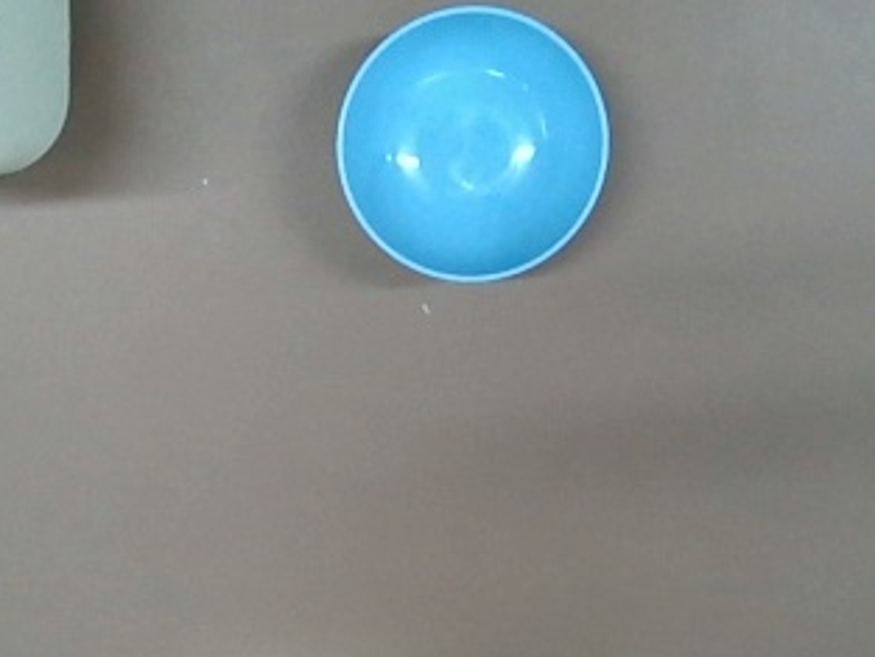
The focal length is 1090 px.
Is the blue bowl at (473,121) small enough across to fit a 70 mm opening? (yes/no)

No.

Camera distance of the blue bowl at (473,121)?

About 0.566 m.

